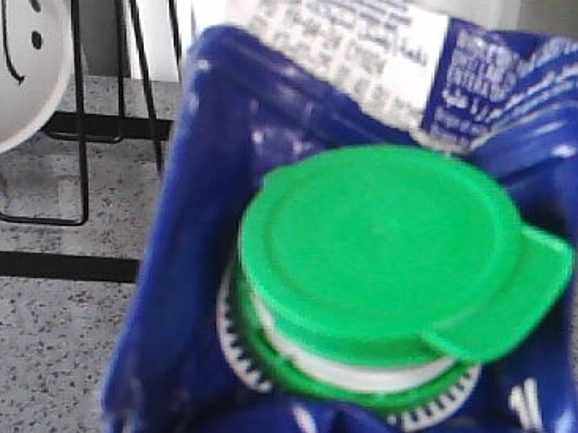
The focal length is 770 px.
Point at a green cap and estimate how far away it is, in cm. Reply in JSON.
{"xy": [390, 256], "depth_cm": 7.3}
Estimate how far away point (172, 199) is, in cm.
7.3
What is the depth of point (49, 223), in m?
0.380
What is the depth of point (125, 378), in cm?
6.8
